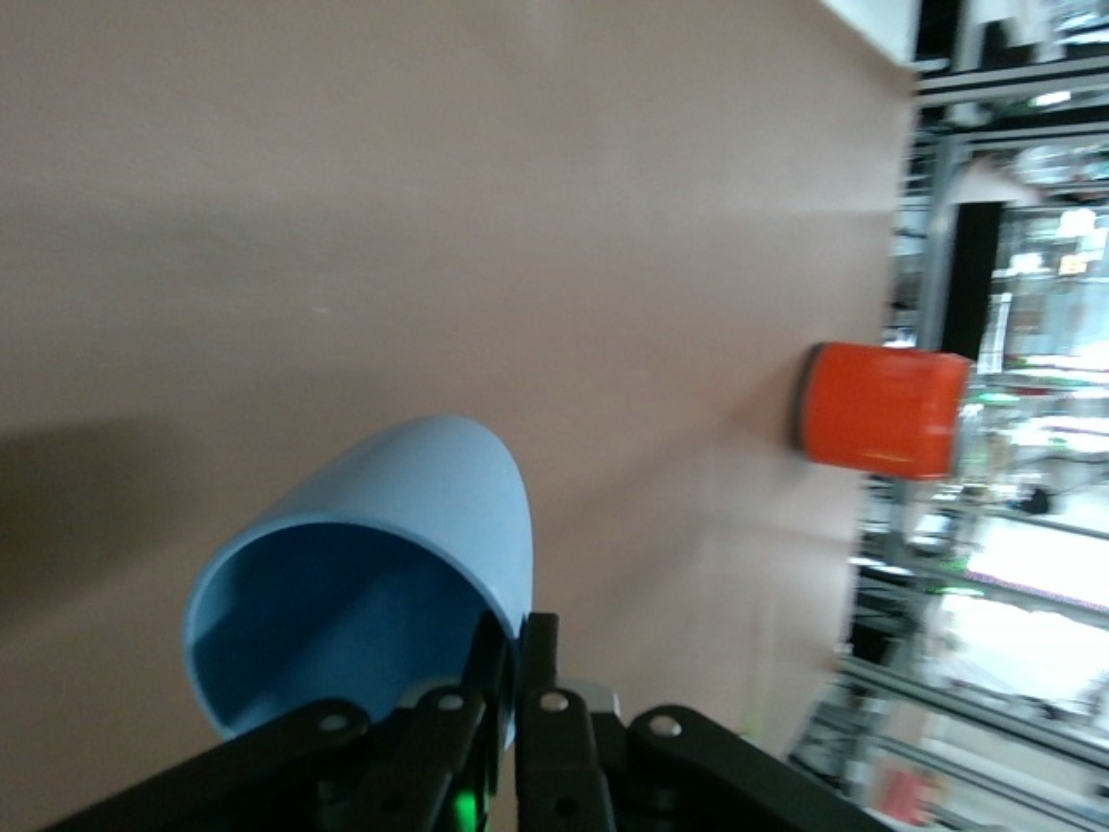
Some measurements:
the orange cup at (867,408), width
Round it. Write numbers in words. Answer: Nineteen centimetres
